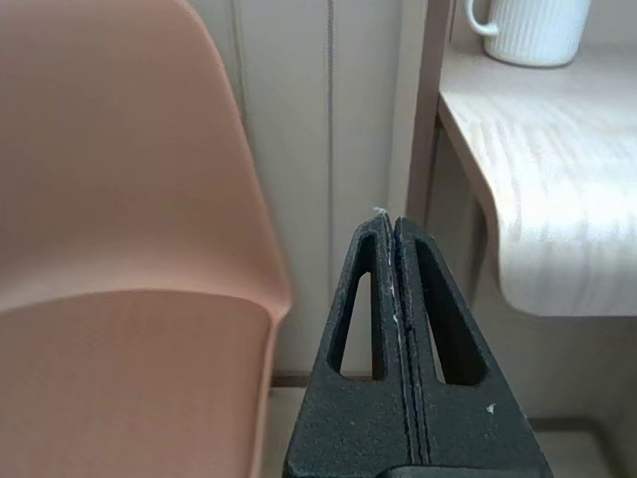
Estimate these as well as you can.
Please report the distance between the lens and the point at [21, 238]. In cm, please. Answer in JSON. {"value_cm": 63.6}
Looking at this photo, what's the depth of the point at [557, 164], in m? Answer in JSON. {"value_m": 0.311}
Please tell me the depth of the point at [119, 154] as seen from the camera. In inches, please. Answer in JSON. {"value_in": 22.9}
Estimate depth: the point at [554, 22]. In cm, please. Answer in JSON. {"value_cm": 44.0}
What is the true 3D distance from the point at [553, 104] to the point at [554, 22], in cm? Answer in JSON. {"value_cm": 10.7}
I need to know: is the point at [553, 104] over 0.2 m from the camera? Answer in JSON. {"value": true}
